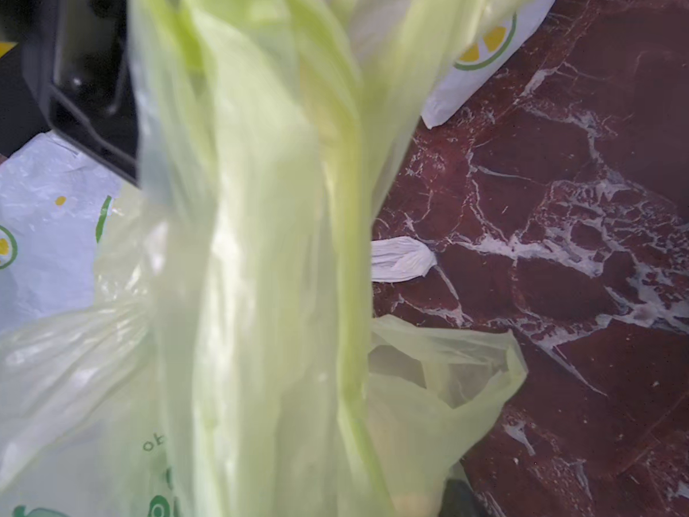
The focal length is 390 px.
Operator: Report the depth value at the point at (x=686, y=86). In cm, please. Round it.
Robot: It's roughly 35 cm from the lens.
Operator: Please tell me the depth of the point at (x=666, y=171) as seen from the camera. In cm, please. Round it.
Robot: The point at (x=666, y=171) sits about 33 cm away.
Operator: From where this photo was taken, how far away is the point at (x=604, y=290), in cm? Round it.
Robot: The depth is 30 cm.
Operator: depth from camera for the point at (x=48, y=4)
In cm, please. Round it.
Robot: I'd estimate 9 cm.
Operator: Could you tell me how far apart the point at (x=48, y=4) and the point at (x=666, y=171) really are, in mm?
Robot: About 408 mm apart.
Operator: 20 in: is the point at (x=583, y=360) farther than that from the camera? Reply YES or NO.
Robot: NO
